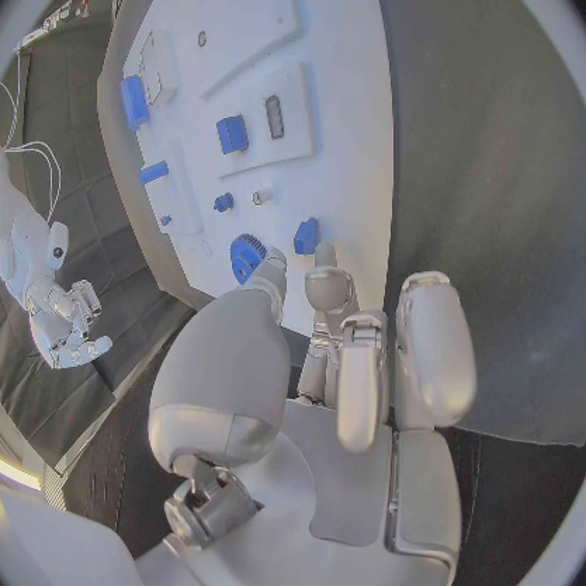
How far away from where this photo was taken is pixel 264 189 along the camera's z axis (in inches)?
6.04

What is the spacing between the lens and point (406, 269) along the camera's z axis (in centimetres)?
12.9

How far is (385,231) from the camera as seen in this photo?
12.0 centimetres

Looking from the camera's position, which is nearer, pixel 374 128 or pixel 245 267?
pixel 374 128

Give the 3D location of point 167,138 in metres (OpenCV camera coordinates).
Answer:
(-0.165, -0.165, 0.189)

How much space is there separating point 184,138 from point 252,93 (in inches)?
4.74

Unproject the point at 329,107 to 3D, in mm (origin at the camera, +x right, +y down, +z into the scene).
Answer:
(23, -93, 96)

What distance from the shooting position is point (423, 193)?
0.097 meters

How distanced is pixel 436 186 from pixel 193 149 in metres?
0.231

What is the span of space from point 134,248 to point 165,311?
0.525m

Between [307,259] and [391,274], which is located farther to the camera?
[307,259]

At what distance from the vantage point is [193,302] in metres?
0.468

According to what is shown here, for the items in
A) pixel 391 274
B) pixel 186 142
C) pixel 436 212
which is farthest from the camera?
pixel 186 142

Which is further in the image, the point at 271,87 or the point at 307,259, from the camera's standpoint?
the point at 307,259

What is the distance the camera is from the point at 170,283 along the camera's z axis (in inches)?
20.50

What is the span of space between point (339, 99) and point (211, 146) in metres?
0.132

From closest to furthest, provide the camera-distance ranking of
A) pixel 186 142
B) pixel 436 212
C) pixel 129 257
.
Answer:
pixel 436 212 → pixel 186 142 → pixel 129 257

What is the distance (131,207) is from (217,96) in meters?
0.519

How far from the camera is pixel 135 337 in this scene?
1.040m

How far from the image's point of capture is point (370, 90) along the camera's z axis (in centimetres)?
8.0

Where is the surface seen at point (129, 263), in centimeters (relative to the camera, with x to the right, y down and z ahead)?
(-96.4, -14.3, 87.8)

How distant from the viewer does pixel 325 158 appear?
0.117 m

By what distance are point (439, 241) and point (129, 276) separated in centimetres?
135.9
